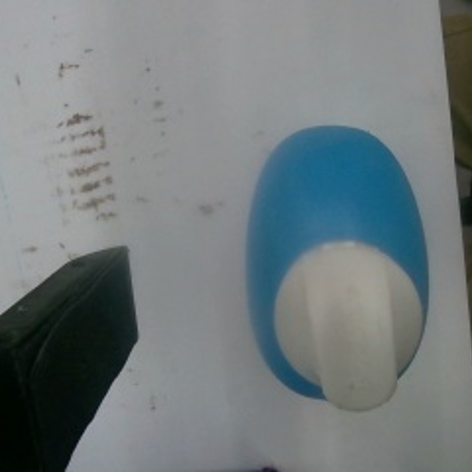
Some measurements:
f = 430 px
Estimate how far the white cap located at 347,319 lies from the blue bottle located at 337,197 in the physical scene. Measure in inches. 1.4 inches.
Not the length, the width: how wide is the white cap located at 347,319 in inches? 1.3 inches.
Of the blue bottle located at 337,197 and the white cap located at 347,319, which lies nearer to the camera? The white cap.
